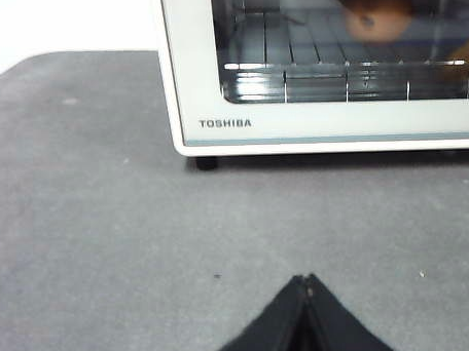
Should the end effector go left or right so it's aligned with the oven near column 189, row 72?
Looks like left.
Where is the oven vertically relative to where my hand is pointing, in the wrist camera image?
You need 0.034 m up.
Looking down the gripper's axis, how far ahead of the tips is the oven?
Looks like 0.263 m.
